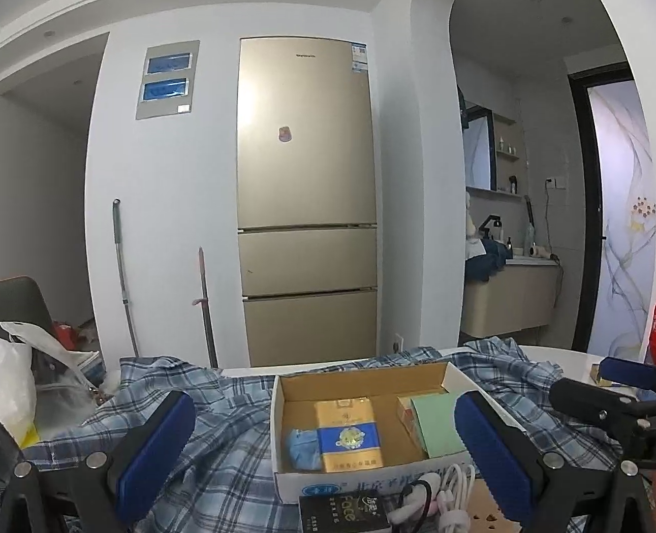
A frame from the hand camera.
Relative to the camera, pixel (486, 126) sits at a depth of 1.860 m.
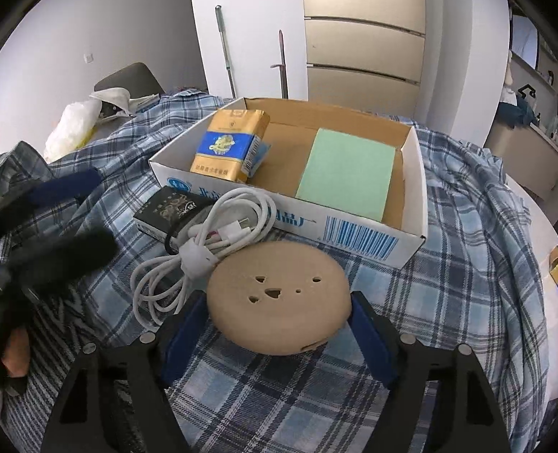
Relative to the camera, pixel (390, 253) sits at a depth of 0.136 m.
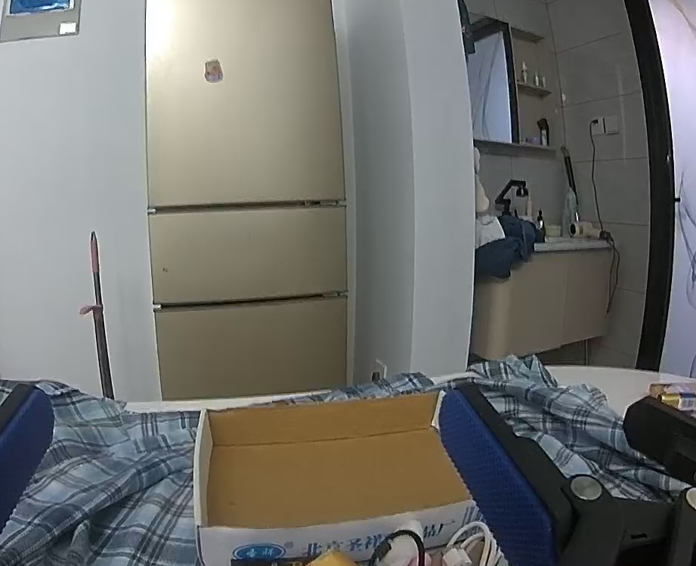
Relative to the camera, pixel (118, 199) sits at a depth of 1.476 m.
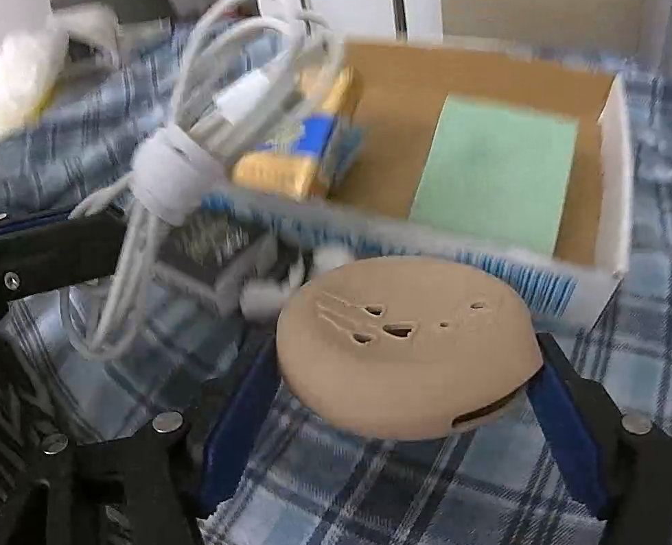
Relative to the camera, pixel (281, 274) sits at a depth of 0.211 m.
